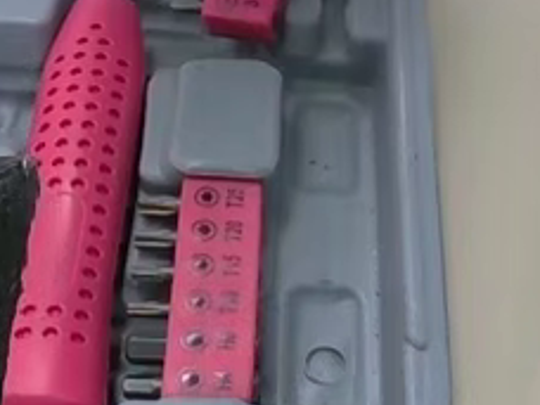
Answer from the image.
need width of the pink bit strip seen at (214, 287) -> 1.7 centimetres
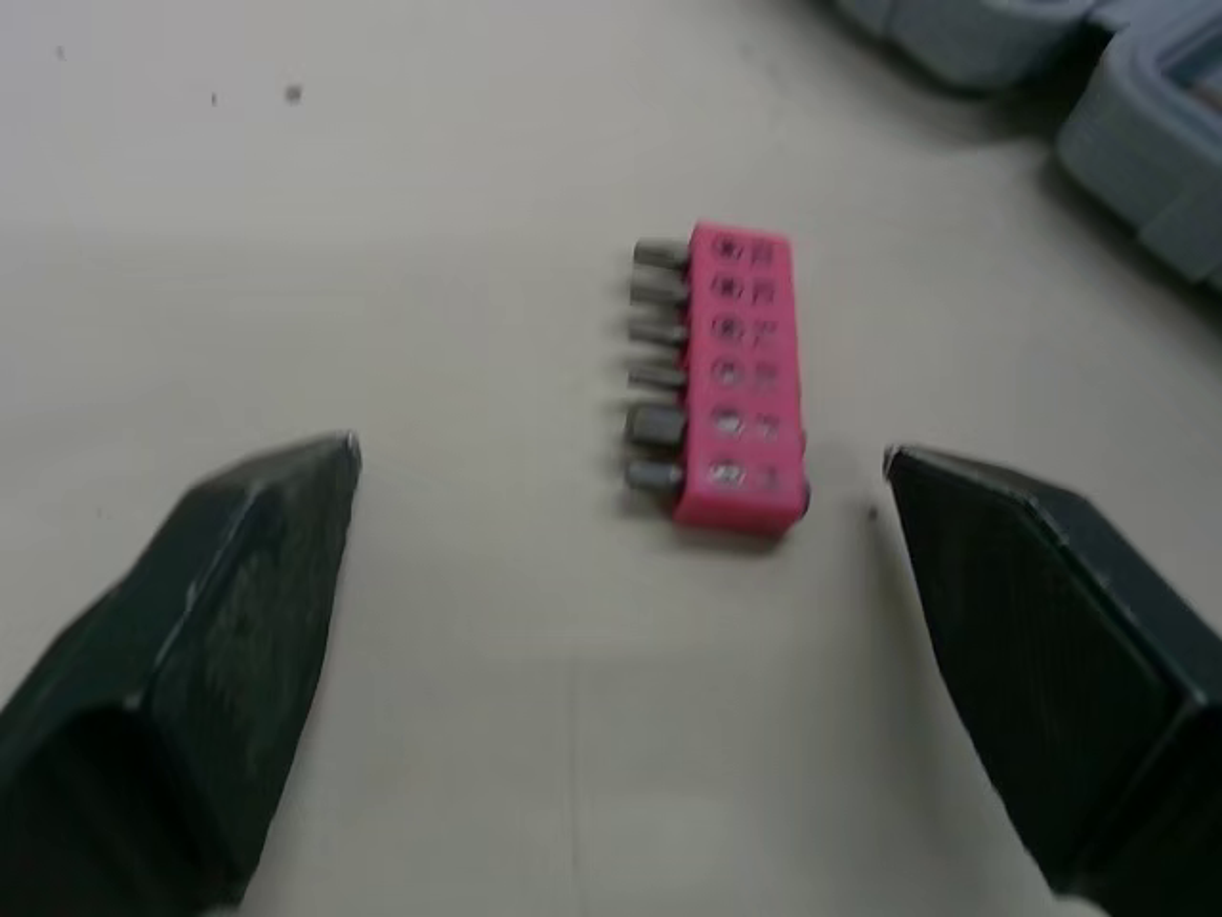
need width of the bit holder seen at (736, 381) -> 2.7 centimetres
